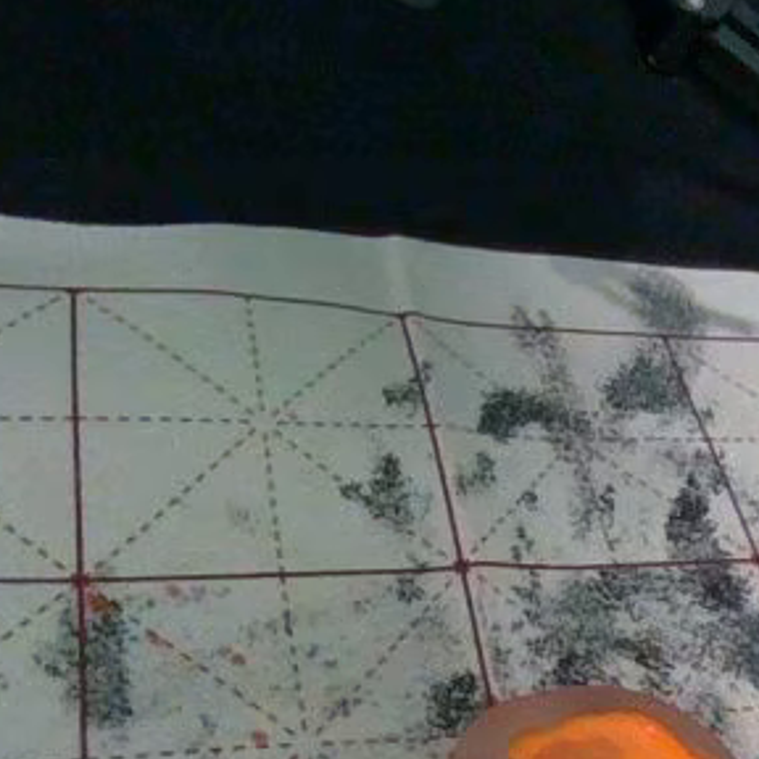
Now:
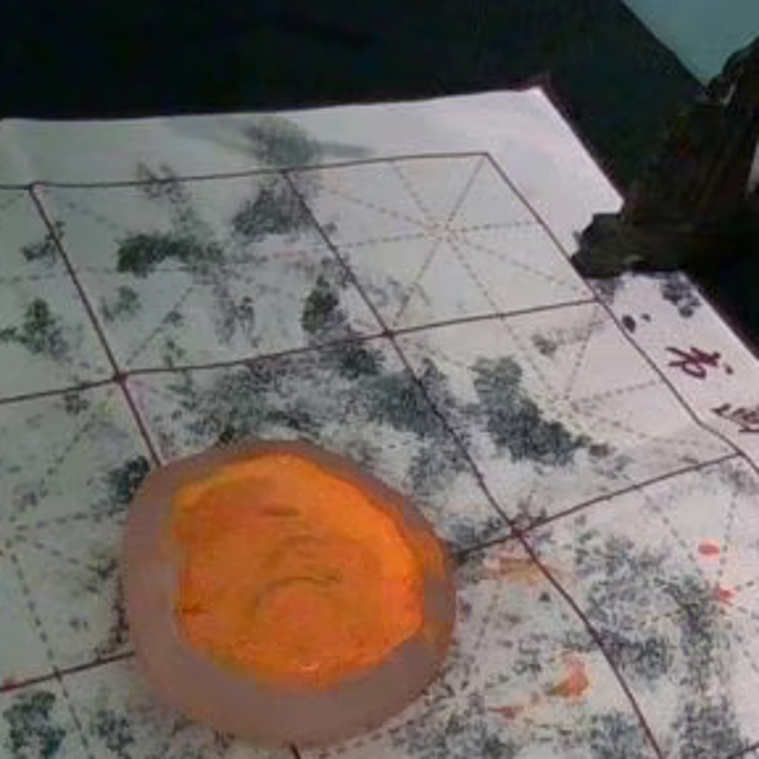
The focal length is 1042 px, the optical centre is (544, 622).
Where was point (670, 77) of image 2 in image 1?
out of view
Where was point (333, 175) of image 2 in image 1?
[716, 350]
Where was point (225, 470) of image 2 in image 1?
[570, 723]
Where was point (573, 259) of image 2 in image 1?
out of view
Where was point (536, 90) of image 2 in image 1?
out of view
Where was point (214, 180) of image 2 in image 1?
[592, 336]
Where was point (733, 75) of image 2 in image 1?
out of view
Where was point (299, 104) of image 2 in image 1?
[689, 261]
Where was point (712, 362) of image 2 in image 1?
out of view
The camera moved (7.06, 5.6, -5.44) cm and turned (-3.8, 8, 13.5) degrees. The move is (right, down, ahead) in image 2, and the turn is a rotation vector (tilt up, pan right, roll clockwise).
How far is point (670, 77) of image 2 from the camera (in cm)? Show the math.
Same point in image 1: out of view, so can't triangulate
Estimated depth ≈ 55.0 cm
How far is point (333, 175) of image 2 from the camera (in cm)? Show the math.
Same point in image 1: (716, 350)
Lens distortion: small
Without the rotation = (716, 350) rotated by (3.8, -8, -13.5) degrees = (495, 262)
Shift in x = 495 - 333 = 162 px
Pixels from centre = 495 - 544 = -49 px
Depth = (focal length × move right - pixels from centre × move ahead) / shift = (1042 × 7.06 - (-49) × (-5.44)) / 162 = (7356.52 - 266.56) / 162 = 7089.96 / 162 = 43.8 cm
